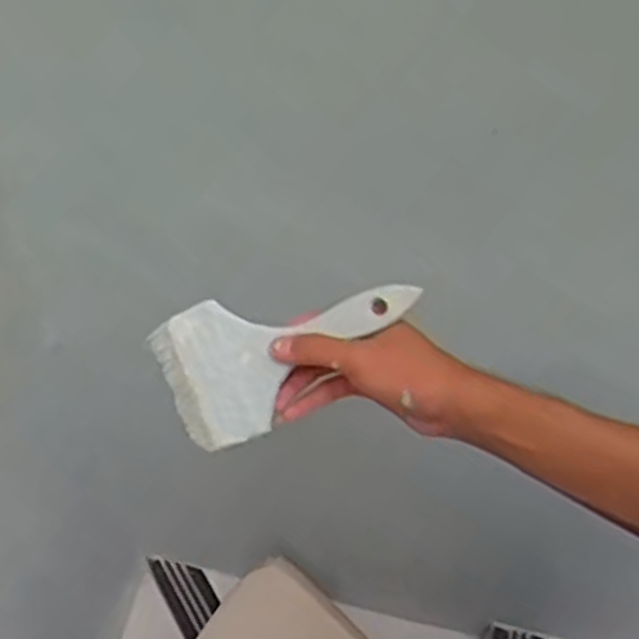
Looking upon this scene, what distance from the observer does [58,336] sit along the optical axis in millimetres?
1117

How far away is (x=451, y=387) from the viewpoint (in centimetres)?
56.4

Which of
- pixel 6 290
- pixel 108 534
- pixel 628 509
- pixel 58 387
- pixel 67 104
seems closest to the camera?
pixel 628 509

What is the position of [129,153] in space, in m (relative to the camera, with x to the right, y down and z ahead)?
(-0.187, -0.163, 0.852)

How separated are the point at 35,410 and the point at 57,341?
0.15 metres

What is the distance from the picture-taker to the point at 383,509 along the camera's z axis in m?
1.58

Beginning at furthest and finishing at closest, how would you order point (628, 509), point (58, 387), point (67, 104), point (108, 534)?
point (108, 534) → point (58, 387) → point (67, 104) → point (628, 509)

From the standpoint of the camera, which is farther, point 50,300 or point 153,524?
point 153,524

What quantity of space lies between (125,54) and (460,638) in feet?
4.63

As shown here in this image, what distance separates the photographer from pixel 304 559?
5.592 ft

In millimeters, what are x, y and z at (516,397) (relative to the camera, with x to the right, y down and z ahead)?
(126, 50, 561)

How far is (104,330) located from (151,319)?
0.247ft

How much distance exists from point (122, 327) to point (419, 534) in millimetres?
773

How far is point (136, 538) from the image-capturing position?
149.1 centimetres

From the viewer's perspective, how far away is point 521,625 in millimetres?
1684

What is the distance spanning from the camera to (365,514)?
1.59 m

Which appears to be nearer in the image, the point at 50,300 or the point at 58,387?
the point at 50,300

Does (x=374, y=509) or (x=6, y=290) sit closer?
(x=6, y=290)

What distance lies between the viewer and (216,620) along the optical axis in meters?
1.27

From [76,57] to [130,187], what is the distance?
173 millimetres

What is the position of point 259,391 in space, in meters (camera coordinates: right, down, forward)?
(-0.042, 0.051, 0.608)

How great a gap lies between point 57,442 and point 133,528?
277 millimetres

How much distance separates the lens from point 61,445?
4.201ft
